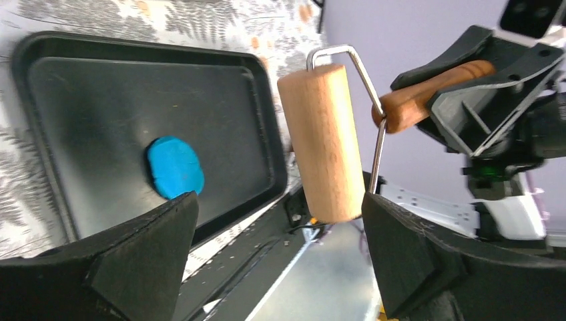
### Tell me if the black tray at (115, 93) is further right than the fingers. Return a boolean.
false

### The roller handle at (404, 103) sits on which side of the fingers, left or right?
right

### Distance the end effector must still advance to come level with the black tray at (115, 93), in millimeters? Roughly is fine. Leave out the unit.
167

